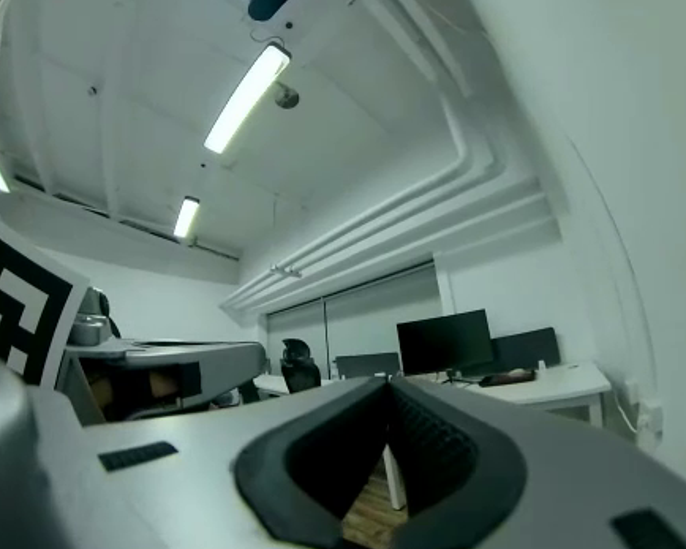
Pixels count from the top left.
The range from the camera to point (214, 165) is 280 centimeters.
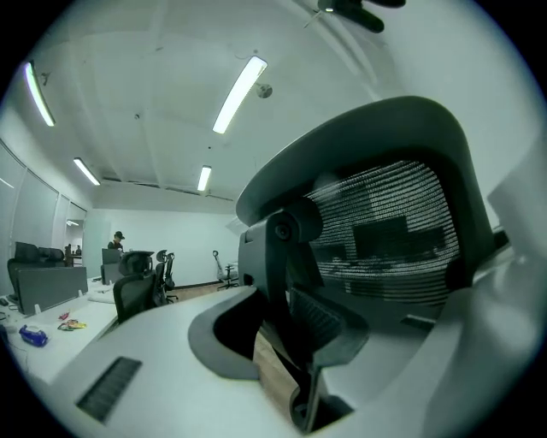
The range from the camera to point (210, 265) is 385 centimeters.
